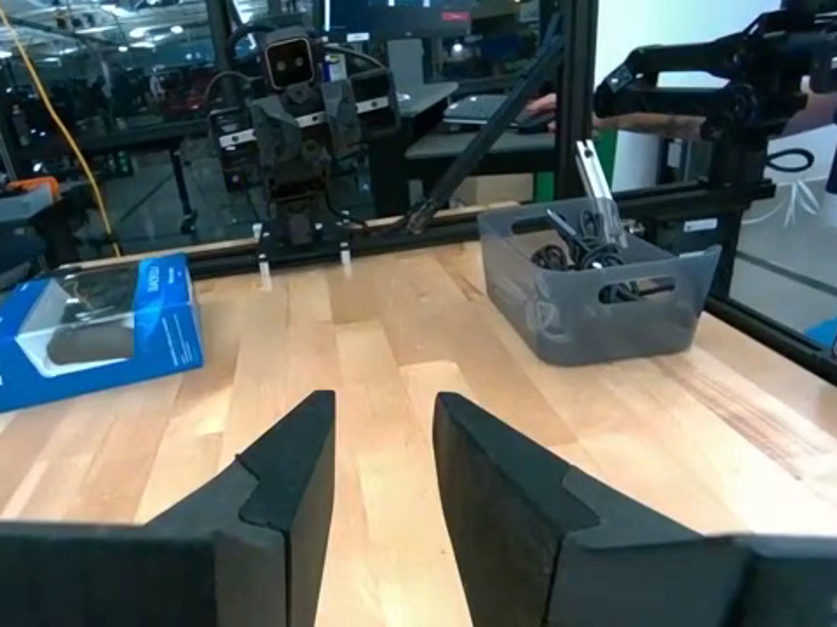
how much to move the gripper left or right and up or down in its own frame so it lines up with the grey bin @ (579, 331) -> Right: 176 mm, down: 101 mm
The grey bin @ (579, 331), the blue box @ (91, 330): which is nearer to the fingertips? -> The grey bin
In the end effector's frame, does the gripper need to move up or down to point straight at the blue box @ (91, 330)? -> Down
